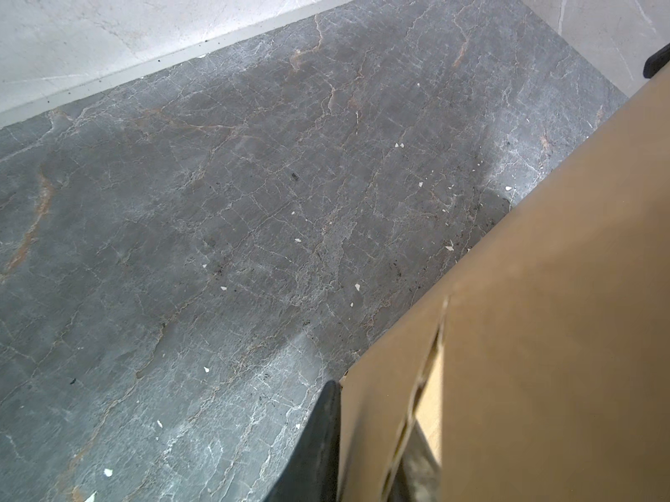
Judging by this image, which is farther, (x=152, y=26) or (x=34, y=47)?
(x=152, y=26)

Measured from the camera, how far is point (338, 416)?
0.276 feet

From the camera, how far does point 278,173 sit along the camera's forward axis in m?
0.29

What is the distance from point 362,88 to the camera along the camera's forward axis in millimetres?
345

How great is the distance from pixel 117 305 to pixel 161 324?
0.03 metres

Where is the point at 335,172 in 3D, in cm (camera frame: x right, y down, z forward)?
(0.2, -7.9, 29.9)

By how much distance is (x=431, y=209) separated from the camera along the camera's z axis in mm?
305

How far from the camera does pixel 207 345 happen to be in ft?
0.76

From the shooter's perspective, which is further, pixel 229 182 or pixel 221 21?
pixel 221 21

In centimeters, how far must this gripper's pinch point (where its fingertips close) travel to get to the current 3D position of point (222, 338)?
16.9

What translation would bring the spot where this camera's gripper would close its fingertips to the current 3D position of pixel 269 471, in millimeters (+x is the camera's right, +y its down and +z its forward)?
(-54, 99, 116)

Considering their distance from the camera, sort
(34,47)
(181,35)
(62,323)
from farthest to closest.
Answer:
(181,35) > (34,47) > (62,323)

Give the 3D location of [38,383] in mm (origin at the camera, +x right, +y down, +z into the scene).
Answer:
(-194, 81, 210)

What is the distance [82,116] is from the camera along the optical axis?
272mm

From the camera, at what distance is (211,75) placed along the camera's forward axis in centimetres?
31.1

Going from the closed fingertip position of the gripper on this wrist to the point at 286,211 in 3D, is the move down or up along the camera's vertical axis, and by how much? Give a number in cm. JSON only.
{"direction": "up", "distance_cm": 8.3}

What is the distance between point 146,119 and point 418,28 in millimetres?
386

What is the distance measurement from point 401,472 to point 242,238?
22.8cm

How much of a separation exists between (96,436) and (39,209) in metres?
0.17

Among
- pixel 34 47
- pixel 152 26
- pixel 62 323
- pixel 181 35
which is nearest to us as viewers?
pixel 62 323

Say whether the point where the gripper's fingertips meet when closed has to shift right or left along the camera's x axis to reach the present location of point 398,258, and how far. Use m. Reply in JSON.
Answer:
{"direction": "right", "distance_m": 0.057}

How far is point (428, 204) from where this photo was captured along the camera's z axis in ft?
1.00

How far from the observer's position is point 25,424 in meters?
0.20

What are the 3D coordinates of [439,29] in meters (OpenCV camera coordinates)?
(0.166, -0.326, 0.415)

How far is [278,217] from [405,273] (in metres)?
0.13

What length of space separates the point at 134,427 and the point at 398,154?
322mm
